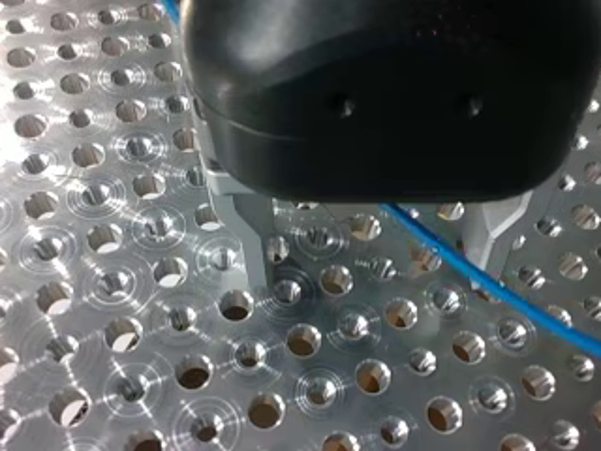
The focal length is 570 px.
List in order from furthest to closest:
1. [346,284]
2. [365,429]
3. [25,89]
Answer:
[25,89] > [346,284] > [365,429]

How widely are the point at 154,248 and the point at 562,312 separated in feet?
0.381

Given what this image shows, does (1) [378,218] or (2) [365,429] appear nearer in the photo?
(2) [365,429]

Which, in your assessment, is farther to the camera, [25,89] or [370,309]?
[25,89]

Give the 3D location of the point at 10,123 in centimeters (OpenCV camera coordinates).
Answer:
(-8.5, -3.0, 17.4)

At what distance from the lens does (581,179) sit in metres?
0.186

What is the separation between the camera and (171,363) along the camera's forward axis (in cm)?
14.2

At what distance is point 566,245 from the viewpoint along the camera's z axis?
0.564 feet

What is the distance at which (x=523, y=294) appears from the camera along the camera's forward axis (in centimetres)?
16.1

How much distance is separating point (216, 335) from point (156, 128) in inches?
2.74

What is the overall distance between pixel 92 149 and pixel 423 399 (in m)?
0.118

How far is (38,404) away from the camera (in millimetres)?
135

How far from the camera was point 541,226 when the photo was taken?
17.8 cm

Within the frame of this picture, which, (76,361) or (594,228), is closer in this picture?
(76,361)

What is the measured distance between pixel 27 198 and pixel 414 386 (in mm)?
116

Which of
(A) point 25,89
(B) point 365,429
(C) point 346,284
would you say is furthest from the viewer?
(A) point 25,89

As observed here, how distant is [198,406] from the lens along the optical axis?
137 millimetres

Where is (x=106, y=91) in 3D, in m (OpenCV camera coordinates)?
(-0.061, -0.042, 0.184)

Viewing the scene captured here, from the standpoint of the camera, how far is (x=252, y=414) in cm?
13.9

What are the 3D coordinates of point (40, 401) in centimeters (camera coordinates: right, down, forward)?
(-6.0, 4.1, 13.5)

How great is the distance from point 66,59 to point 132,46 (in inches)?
0.82

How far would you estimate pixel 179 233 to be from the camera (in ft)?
0.527
